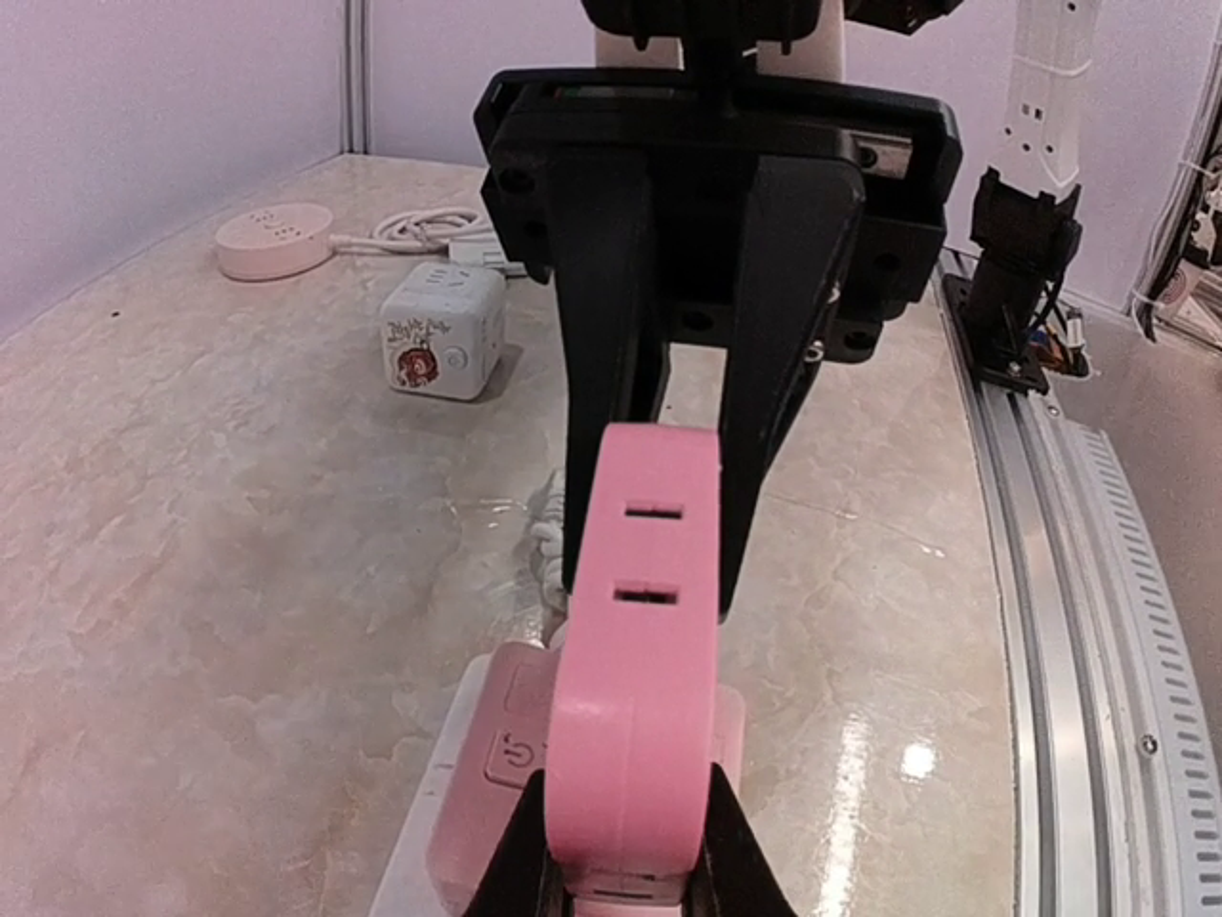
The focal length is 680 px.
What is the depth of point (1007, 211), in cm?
43.9
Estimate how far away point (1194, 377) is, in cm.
54.4
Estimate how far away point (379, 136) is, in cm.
81.7
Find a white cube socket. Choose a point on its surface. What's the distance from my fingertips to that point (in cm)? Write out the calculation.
Where the fingertips would meet: pixel (621, 793), depth ≈ 9.4 cm
White cube socket: pixel (443, 319), depth ≈ 33.6 cm
Ahead = object depth - fingertip depth = 33.6 - 9.4 = 24.2 cm
Right of the fingertips ≈ -8.8 cm
Down from the fingertips ≈ -12.3 cm
Distance = √(ahead² + right² + down²) = √(24.2² + (-8.8)² + (-12.3)²) = 28.5 cm
